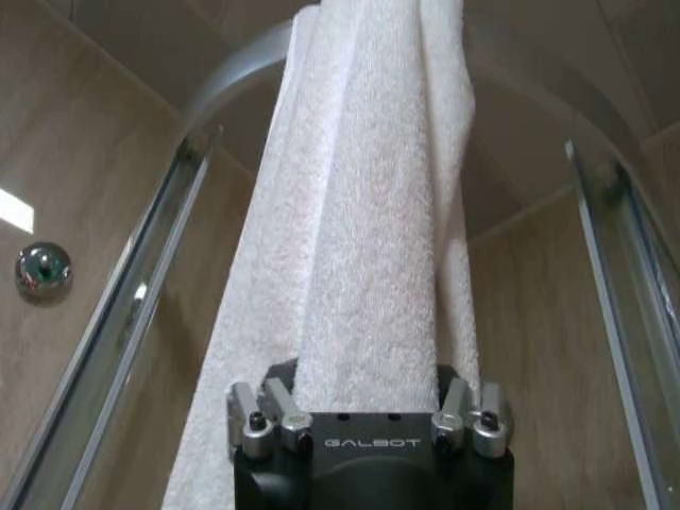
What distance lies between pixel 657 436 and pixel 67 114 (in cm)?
117.0

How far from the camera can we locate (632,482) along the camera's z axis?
63.1 centimetres

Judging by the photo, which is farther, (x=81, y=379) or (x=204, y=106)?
(x=204, y=106)

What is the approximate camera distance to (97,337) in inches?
16.13

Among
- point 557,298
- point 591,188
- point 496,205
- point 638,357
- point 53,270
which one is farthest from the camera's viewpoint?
point 496,205

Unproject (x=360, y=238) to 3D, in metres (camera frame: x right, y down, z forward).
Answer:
(0.009, -0.010, 0.223)

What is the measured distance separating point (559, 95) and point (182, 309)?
856 millimetres

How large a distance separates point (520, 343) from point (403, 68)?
79.6 cm

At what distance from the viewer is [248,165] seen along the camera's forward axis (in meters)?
1.10

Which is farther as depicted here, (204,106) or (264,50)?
(204,106)

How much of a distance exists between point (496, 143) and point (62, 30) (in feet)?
3.75

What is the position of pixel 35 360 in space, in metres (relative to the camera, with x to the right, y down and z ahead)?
(-0.618, 0.153, 0.679)

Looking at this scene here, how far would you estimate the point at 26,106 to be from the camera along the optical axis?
2.606ft

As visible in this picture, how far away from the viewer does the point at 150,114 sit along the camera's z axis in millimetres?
973

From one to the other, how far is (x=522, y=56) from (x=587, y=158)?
6.00 inches

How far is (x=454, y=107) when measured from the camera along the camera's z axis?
300 mm

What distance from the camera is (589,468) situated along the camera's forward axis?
2.251ft

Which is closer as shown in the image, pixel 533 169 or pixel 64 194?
pixel 64 194

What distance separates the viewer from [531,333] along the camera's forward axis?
88.8 centimetres

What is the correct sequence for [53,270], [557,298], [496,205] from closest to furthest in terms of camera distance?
1. [53,270]
2. [557,298]
3. [496,205]

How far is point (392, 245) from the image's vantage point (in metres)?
0.22

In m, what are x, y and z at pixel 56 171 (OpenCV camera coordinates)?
(-0.673, -0.150, 0.795)

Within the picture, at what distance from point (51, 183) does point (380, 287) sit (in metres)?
0.91
